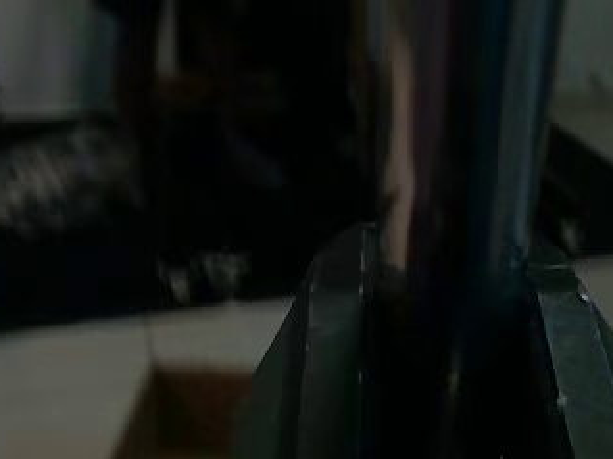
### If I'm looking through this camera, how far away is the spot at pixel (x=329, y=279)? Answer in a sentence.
It's roughly 0.085 meters from the lens.

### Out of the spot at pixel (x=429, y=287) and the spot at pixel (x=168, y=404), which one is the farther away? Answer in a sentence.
The spot at pixel (x=168, y=404) is further.

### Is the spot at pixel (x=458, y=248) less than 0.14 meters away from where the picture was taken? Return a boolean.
True

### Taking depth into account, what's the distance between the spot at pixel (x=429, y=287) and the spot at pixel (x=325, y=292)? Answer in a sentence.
They're about 0.012 meters apart.

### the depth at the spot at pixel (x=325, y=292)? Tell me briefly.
Roughly 0.083 meters.

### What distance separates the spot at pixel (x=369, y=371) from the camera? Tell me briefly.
Roughly 0.075 meters.

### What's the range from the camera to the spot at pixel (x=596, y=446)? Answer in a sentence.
The depth is 0.065 meters.

